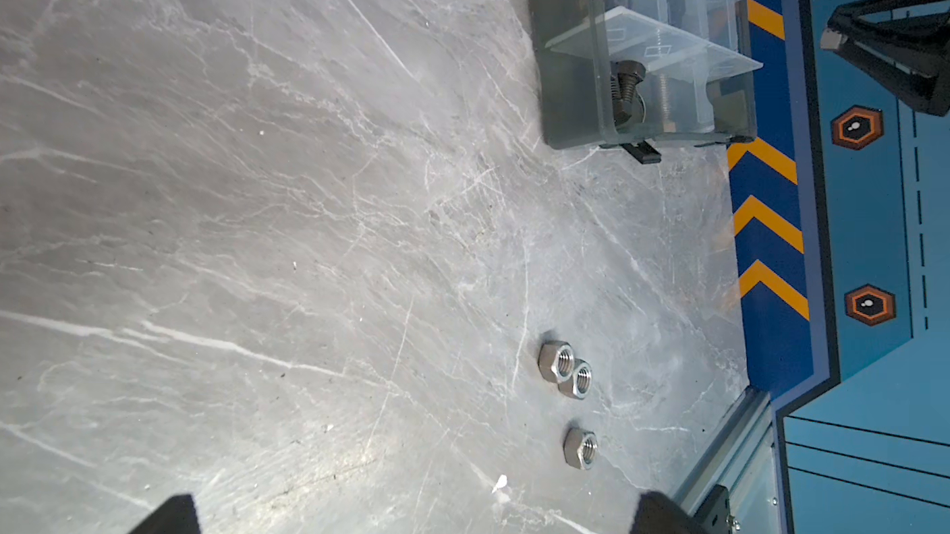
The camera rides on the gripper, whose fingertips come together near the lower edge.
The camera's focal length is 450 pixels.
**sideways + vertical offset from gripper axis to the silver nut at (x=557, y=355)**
To line the gripper up with the silver nut at (x=557, y=355) in its own frame, it should move 88 mm to the right and 91 mm down.

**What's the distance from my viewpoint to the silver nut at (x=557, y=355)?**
From the lens, the silver nut at (x=557, y=355) is about 288 mm away.

